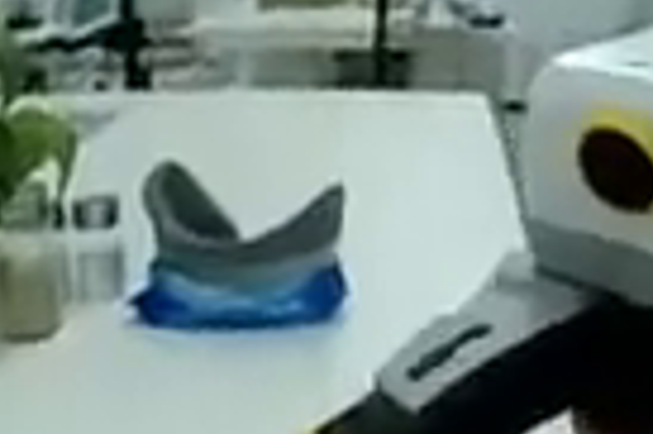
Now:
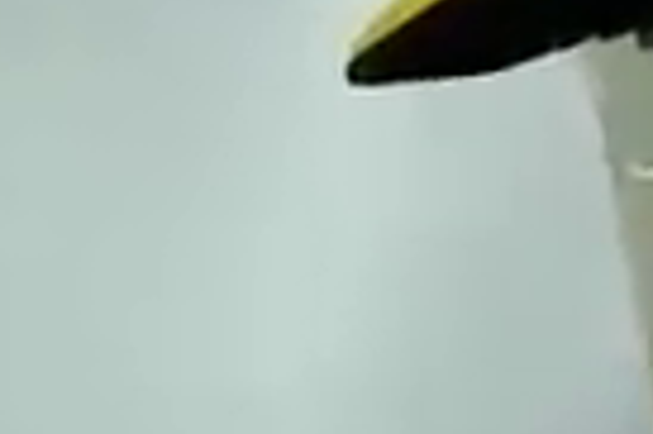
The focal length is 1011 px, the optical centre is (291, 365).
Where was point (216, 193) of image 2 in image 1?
out of view
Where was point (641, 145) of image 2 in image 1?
out of view
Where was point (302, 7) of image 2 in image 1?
out of view
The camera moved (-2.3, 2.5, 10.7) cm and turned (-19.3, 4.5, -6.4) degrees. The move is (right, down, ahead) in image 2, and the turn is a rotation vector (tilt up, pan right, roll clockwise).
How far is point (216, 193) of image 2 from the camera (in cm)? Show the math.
Match in image 1: out of view, so can't triangulate
Depth ≈ 39.0 cm
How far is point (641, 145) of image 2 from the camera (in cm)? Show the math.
Match in image 1: out of view, so can't triangulate
Depth ≈ 217.4 cm
